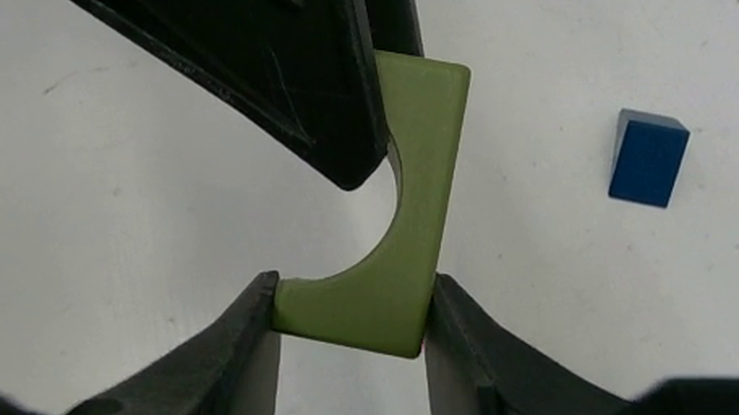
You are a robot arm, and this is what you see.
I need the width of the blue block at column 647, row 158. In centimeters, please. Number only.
3.1
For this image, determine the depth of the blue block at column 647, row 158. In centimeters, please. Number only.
32.1
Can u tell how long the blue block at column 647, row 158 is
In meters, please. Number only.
0.045
